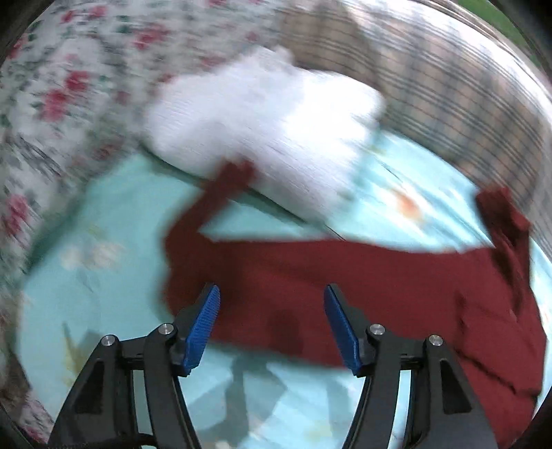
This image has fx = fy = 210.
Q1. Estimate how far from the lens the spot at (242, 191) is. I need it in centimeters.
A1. 24.2 centimeters.

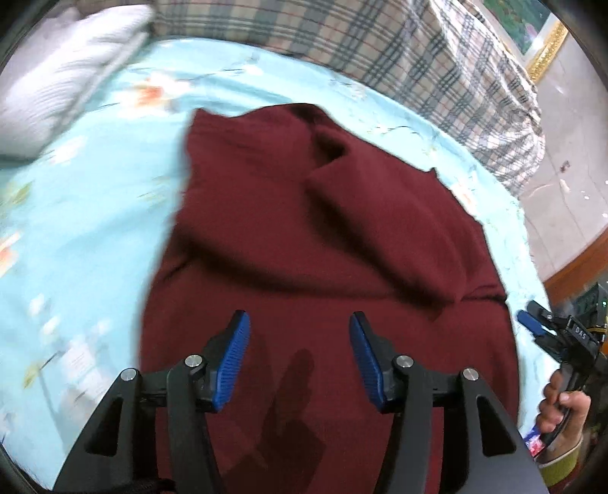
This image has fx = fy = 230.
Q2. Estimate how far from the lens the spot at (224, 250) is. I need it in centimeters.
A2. 13.8 centimeters.

